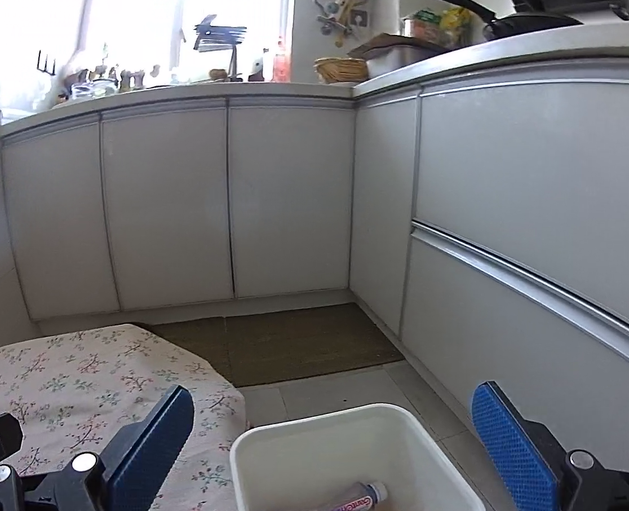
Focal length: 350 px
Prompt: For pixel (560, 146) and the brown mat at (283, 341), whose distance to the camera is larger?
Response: the brown mat at (283, 341)

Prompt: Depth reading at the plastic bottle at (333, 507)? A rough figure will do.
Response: 37 cm

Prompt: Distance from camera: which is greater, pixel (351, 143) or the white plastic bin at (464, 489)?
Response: pixel (351, 143)

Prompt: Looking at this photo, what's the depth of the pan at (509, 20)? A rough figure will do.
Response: 55 cm

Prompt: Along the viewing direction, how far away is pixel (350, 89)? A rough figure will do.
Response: 101 cm

